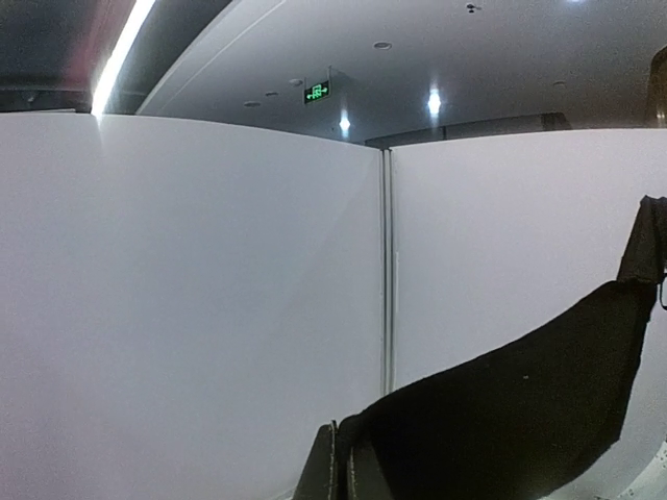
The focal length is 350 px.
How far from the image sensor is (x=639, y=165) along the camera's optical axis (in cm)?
54.8

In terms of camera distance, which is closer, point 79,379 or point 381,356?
point 79,379

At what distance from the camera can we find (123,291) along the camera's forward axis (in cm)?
54.9

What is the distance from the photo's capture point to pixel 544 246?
72.8 cm

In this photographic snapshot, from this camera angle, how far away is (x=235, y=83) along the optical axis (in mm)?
2782

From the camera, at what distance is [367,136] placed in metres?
4.16

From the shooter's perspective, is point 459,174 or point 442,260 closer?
point 459,174

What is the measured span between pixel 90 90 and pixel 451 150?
359.0cm

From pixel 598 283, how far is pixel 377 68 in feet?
7.76

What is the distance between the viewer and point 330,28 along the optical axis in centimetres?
191.2

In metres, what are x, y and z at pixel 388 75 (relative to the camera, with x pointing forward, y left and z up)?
(2.542, -0.385, 1.451)

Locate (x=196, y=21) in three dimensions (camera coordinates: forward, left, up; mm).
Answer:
(2047, 1061, 1740)

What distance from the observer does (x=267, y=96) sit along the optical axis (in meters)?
3.09

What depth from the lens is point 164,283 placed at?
23.81 inches

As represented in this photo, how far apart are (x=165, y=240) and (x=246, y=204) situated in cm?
19.3

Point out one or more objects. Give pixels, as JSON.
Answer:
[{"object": "black cloth", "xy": [511, 418]}]

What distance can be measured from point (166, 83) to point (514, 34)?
2815 mm

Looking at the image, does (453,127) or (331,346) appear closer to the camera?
(331,346)
